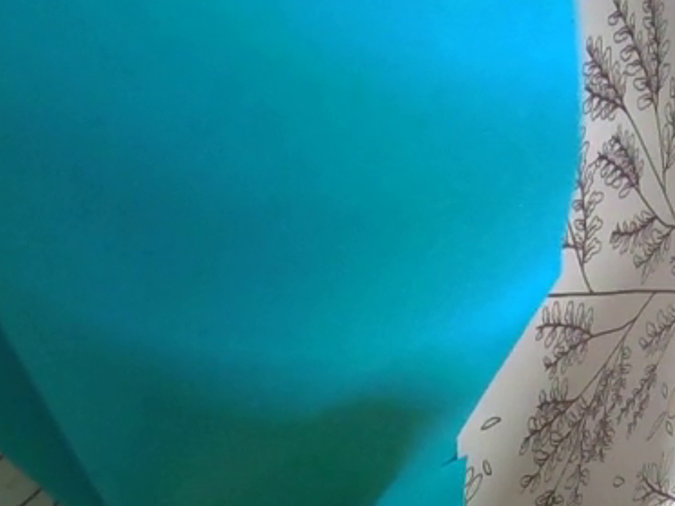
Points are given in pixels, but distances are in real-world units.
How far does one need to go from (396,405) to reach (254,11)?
49 mm

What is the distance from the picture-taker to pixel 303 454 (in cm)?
7.9

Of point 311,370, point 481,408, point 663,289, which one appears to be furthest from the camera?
point 663,289

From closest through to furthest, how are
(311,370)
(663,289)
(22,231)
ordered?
(22,231) < (311,370) < (663,289)

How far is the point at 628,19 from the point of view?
0.116 metres

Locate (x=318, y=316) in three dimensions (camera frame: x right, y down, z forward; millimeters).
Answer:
(-2, 7, 77)

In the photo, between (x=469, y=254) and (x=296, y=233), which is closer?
(x=296, y=233)

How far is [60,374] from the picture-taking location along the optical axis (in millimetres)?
60

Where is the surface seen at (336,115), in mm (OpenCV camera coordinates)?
(0, -14, 75)

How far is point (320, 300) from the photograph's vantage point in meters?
0.076

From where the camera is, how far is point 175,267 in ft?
0.212

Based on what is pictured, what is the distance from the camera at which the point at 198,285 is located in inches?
2.62

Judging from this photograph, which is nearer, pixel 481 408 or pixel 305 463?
pixel 305 463

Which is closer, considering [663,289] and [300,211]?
[300,211]

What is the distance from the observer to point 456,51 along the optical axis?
86 mm

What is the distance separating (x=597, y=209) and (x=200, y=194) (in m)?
0.080

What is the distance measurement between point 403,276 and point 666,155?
0.077 meters

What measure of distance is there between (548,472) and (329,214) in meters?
0.078

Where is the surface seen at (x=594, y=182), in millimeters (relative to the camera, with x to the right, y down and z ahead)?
(43, -12, 118)

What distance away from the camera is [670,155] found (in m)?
0.136

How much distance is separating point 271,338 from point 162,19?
0.032 meters

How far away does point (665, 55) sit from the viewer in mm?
127

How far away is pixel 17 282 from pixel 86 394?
0.039 feet
